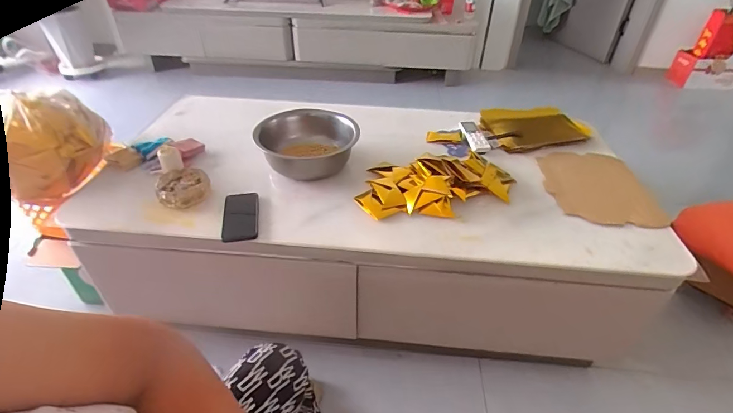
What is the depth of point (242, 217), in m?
0.906
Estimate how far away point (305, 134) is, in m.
1.055
